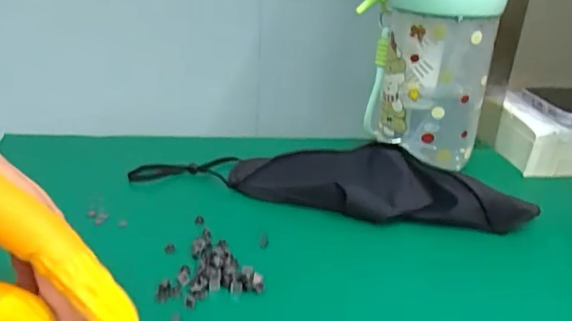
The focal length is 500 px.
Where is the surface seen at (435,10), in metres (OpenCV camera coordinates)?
(0.110, -0.111, 0.370)

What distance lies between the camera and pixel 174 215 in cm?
38.4

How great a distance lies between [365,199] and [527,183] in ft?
0.573

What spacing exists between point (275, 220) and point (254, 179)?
46 mm

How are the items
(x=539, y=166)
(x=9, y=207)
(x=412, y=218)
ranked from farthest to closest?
(x=539, y=166) → (x=412, y=218) → (x=9, y=207)

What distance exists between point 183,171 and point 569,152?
0.327 meters

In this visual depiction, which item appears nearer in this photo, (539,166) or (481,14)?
(481,14)

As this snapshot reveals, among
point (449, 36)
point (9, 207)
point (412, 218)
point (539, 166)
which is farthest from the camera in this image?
point (539, 166)

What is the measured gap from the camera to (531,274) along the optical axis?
0.390 meters

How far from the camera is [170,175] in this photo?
1.289ft

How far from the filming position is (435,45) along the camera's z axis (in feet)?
1.293

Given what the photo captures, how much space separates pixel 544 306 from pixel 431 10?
0.782 feet

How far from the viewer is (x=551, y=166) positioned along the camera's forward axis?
432 millimetres

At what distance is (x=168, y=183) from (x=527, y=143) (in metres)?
0.301

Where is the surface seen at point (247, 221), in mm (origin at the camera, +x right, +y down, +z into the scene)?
(-31, 48, 396)

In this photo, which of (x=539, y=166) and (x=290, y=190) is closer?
(x=290, y=190)

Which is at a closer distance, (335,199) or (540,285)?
(335,199)

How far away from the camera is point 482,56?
381 mm

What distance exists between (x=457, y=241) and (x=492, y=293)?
0.160ft

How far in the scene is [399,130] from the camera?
417 millimetres

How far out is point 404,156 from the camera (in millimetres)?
374

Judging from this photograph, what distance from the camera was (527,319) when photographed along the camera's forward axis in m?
0.377

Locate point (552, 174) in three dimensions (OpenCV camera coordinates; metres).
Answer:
(0.232, 0.012, 0.436)
